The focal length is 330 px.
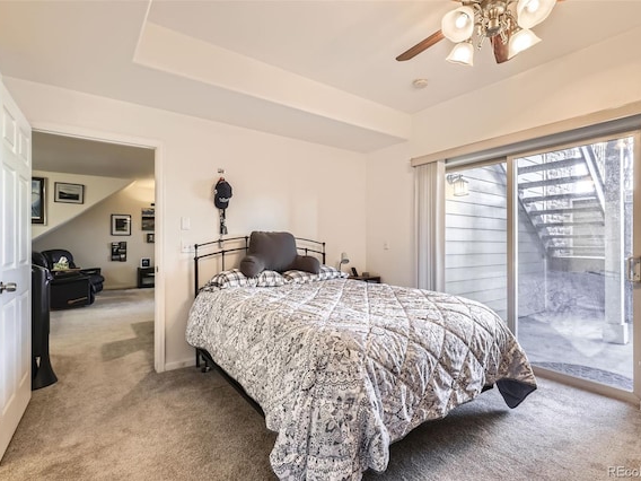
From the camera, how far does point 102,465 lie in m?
1.76

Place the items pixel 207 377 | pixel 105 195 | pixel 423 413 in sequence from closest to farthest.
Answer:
pixel 423 413 < pixel 207 377 < pixel 105 195

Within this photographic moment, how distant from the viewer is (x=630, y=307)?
8.42 feet

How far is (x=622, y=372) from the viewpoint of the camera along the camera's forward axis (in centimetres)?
265

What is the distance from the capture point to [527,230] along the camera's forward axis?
321 cm

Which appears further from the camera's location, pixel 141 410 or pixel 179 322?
pixel 179 322

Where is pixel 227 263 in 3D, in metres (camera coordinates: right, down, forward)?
(-0.98, 0.24, 3.51)

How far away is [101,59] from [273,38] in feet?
3.98

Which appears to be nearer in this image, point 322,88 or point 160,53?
point 160,53

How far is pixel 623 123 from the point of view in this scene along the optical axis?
8.01ft

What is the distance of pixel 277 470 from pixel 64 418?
5.98 feet

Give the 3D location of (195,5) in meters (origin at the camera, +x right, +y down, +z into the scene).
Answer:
(-0.81, -1.52, 2.16)

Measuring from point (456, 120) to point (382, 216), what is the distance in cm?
142

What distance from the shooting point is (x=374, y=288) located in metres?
2.88

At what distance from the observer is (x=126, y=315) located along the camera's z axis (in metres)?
5.32

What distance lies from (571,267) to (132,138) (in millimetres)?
4047

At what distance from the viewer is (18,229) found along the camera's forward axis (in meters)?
2.25

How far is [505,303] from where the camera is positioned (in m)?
3.49

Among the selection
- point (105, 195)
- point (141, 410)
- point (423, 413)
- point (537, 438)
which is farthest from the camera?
point (105, 195)

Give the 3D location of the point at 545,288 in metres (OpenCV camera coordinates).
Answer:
(2.11, 0.45, 3.14)

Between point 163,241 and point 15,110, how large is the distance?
1383 mm

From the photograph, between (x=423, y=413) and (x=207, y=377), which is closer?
(x=423, y=413)

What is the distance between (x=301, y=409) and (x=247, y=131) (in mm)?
3017
